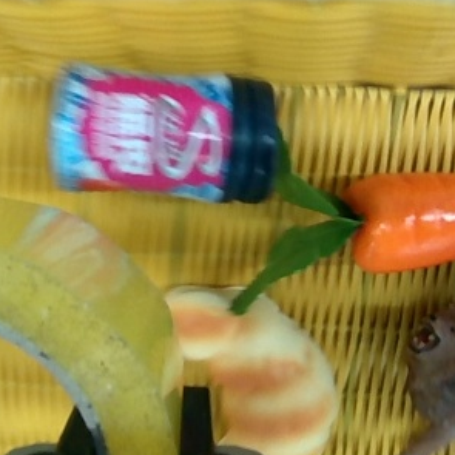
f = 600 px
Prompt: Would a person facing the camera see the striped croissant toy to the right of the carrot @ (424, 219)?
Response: yes

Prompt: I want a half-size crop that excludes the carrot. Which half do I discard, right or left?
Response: right

